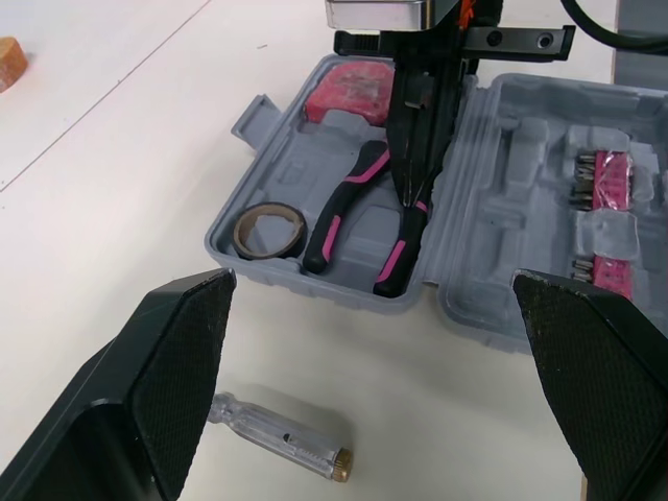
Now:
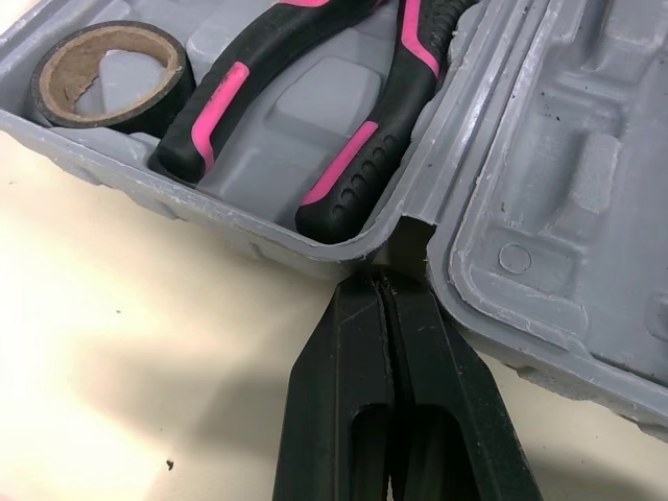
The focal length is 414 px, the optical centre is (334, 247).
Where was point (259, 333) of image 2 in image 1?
[242, 287]
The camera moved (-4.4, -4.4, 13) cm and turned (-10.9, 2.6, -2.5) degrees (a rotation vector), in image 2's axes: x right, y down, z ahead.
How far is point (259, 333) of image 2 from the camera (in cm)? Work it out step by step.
In image 1: (242, 287)
Lens distortion: small
Without the rotation = (242, 287) rotated by (10.9, -2.6, 2.5) degrees = (222, 203)
Shift in y = 203 − 333 = -130 px
Pixels from centre = 203 − 247 = -44 px
Depth = (focal length × move down − pixels from centre × move ahead) / shift = (414 × (-4.4) − (-44) × 13) / (-130) = (-1821.6 − (-572)) / (-130) = -1249.6 / (-130) = 9.6 cm
